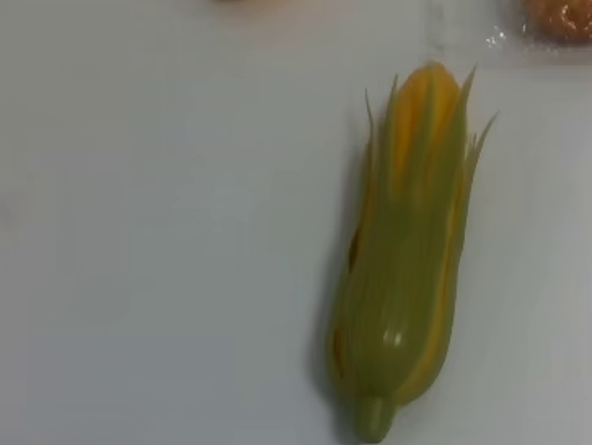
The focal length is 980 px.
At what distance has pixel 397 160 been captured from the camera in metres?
0.421

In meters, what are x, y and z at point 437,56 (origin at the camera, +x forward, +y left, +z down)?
(0.515, -0.074, -0.087)

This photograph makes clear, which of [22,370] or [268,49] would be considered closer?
[22,370]

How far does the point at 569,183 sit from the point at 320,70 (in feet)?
0.458

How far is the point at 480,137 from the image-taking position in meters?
0.454

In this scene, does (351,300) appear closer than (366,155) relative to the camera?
Yes

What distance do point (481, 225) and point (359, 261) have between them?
86 mm

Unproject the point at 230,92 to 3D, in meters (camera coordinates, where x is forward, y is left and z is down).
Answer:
(0.504, 0.033, -0.066)

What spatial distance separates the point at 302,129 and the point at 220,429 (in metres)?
0.163

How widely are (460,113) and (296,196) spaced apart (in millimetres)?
86

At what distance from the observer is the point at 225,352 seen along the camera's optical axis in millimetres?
417

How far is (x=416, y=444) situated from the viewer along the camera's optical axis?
0.389m

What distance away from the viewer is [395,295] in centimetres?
37.7

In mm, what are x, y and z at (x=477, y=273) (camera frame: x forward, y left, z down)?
(438, -81, 23)

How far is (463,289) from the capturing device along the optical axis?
43.3cm

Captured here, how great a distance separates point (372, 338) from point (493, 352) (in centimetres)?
7.1

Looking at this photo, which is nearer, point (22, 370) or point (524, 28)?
point (22, 370)

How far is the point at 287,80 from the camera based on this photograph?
507 millimetres

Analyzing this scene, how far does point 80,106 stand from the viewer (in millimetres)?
500

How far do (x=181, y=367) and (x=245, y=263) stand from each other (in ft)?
0.190

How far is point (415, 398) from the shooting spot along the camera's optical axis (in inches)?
14.89
